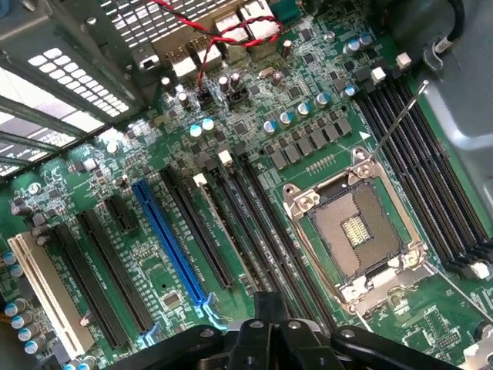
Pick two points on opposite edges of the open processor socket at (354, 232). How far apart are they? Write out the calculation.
Actual span: about 7.7 cm
Endpoints: (309, 258), (403, 206)
Span in the image = sqrt((403 - 309)^2 + (258 - 206)^2) = 107 px
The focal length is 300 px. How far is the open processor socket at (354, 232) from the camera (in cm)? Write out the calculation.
Depth = focal length * actual span / span in the image = 300 * 7.7 / 107 = 21.6 cm
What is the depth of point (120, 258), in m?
0.20
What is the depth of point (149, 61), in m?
0.18
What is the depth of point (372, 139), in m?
0.21
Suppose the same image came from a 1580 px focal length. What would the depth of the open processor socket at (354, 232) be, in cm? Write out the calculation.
Depth = focal length * actual span / span in the image = 1580 * 7.7 / 107 = 113.7 cm
